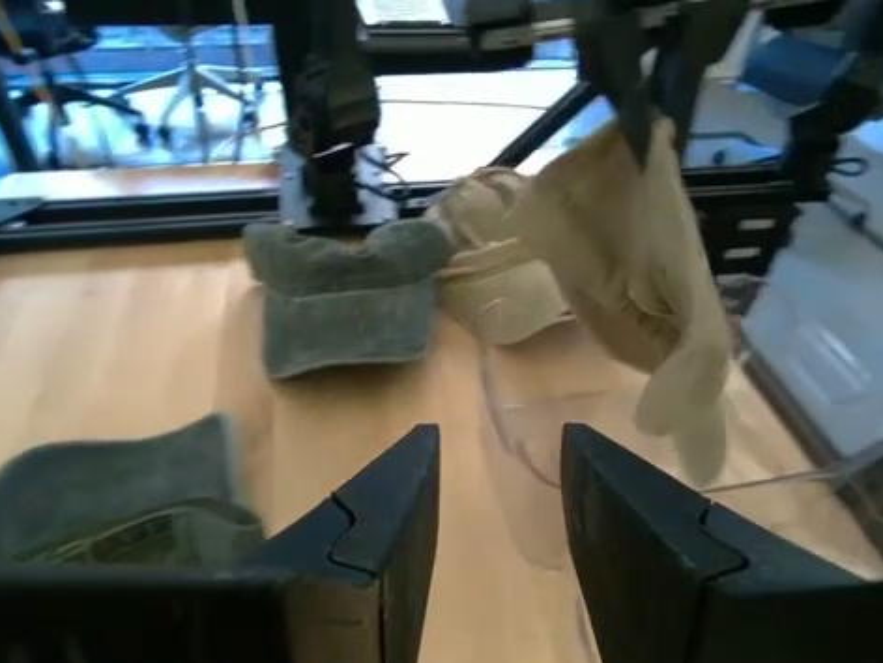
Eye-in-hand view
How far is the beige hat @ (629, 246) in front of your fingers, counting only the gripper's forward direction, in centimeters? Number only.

23.0

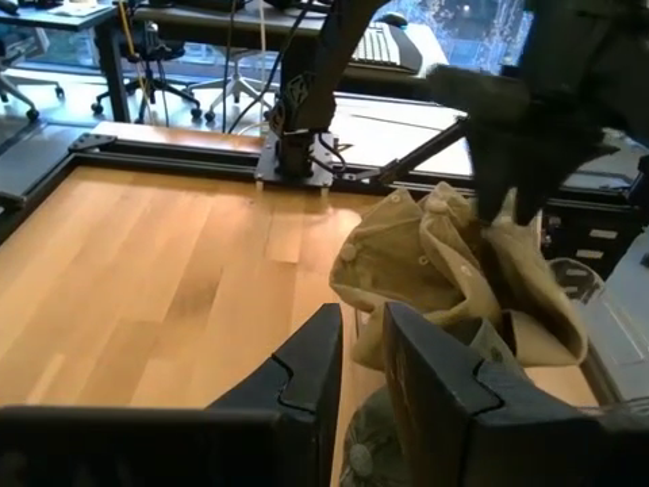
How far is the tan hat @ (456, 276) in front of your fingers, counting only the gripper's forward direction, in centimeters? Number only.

17.6

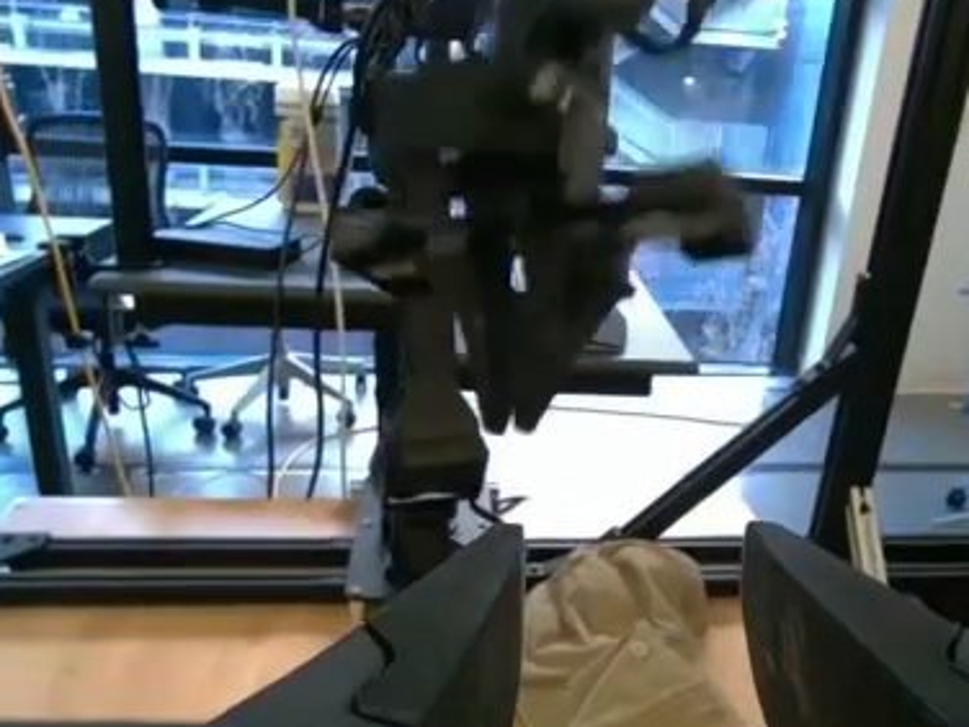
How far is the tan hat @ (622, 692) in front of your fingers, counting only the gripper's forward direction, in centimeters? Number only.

23.5

